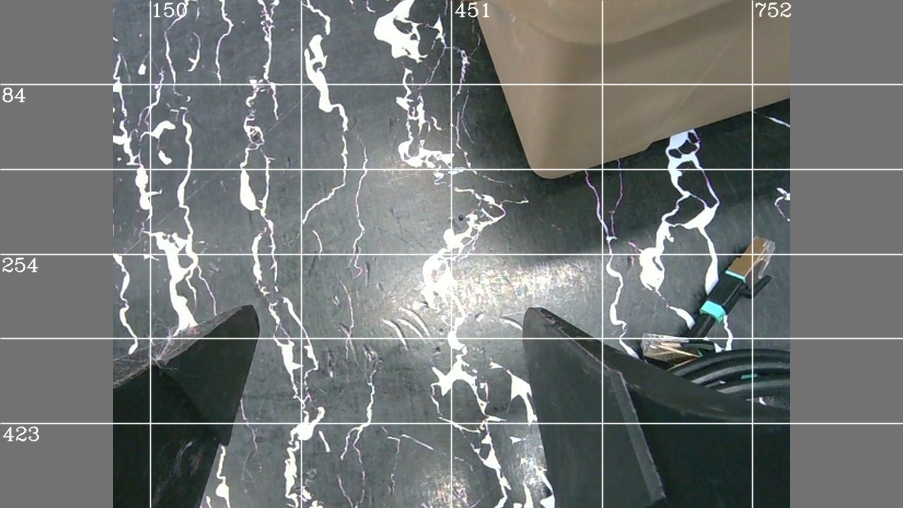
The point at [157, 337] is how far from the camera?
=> 262 millimeters
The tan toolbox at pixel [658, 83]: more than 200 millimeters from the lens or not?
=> no
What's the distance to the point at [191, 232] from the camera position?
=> 272 millimeters
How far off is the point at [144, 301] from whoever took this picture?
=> 267 millimeters
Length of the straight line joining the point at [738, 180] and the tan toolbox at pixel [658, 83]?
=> 108 millimeters
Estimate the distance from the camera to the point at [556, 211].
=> 252 millimeters
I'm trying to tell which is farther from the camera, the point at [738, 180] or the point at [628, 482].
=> the point at [738, 180]
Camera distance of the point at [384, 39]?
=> 281 millimeters
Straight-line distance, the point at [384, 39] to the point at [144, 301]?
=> 212 millimeters
